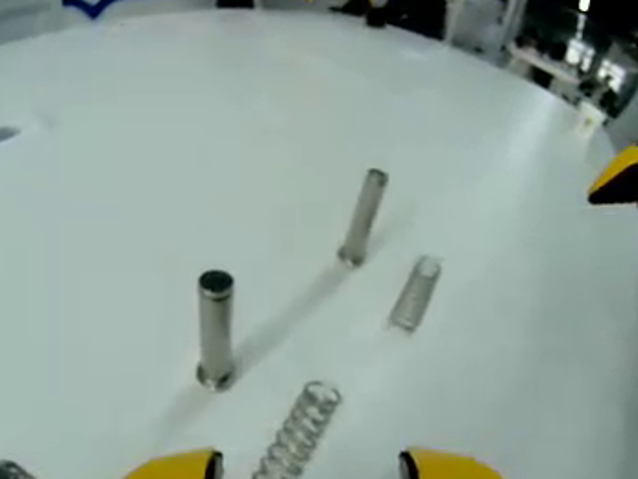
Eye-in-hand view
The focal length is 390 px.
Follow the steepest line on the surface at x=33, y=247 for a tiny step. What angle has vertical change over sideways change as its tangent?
Around 0°.
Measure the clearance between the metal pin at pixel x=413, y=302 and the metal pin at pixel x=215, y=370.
Around 0.09 m.
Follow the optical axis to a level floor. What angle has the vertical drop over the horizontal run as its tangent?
Around 38°.
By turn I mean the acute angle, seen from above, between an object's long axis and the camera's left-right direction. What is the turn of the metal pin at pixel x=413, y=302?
Around 63°.
